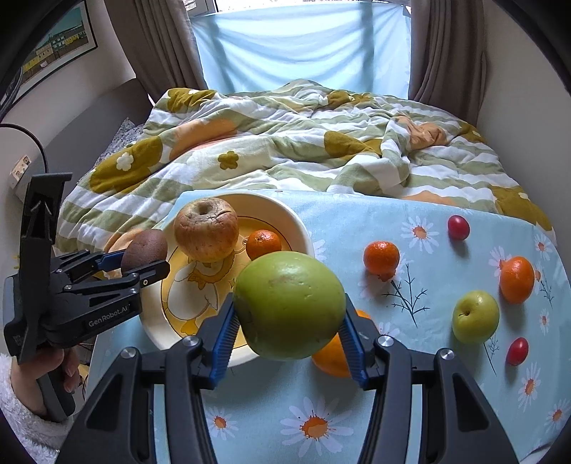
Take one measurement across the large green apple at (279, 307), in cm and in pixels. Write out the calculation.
Actual size ≈ 4.7 cm
Edges: (239, 322), (342, 286)
Size in the image = √((342 − 239)² + (322 − 286)²) = 109 px
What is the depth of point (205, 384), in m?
0.061
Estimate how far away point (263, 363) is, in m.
0.184
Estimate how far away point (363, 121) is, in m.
0.729
